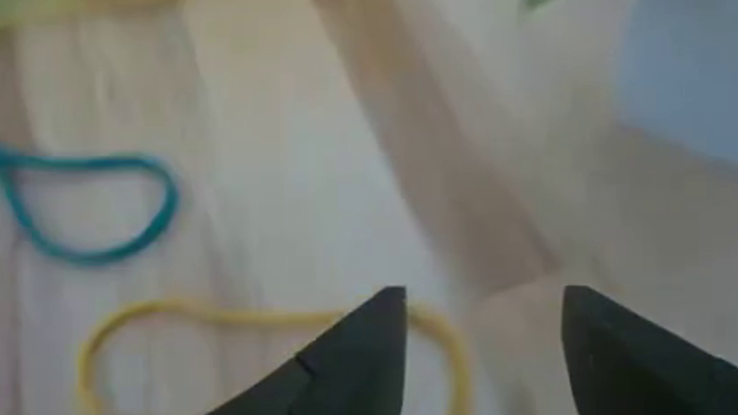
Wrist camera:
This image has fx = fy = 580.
Prompt: What's the depth to the spot at pixel (552, 382)? [cm]
Response: 13.0 centimeters.

Prompt: Which is the far one, the spot at pixel (61, 233) or the spot at pixel (540, 25)?
Response: My answer is the spot at pixel (540, 25).

Prompt: What's the range from the camera to the spot at pixel (463, 55)? [cm]
Response: 19.4 centimeters from the camera.

Prompt: Estimate depth: the spot at pixel (75, 185). [cm]
Response: Estimated at 16.9 centimeters.

Prompt: Give the 3D distance separating the spot at pixel (75, 185) and the spot at pixel (540, 25). [cm]
Response: That's roughly 15.8 centimeters.

Prompt: Can you tell if the spot at pixel (474, 320) is more than 7 centimeters away from the camera?
Response: Yes.

